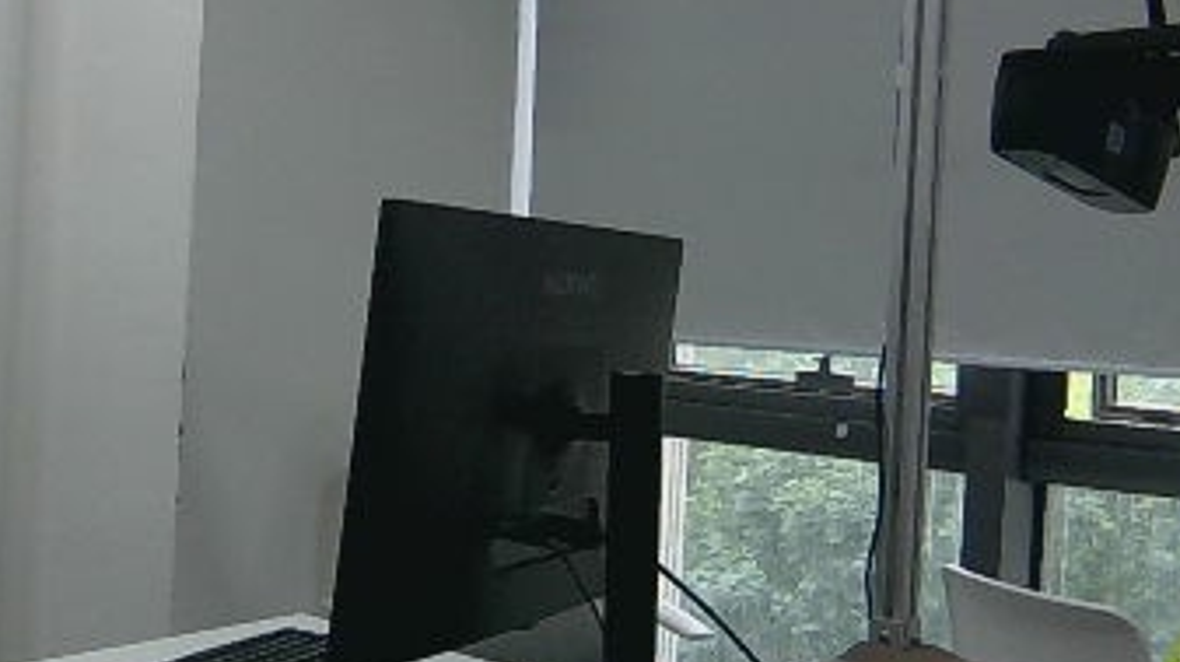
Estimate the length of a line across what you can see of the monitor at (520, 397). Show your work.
Real span ≈ 31.4 cm
Edges: (492, 634), (543, 217)
Span in the image = √((543 − 492)² + (634 − 217)²) = 420 px
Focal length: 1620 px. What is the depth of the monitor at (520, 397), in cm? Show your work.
Distance from the camera = focal length × real span / span in the image = 1620 × 31.4 / 420 = 121.1 cm
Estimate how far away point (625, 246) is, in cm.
134.1
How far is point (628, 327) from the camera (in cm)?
135.8
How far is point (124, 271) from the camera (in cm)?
249.5
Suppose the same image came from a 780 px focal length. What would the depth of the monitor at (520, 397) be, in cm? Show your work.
Distance from the camera = focal length × real span / span in the image = 780 × 31.4 / 420 = 58.3 cm
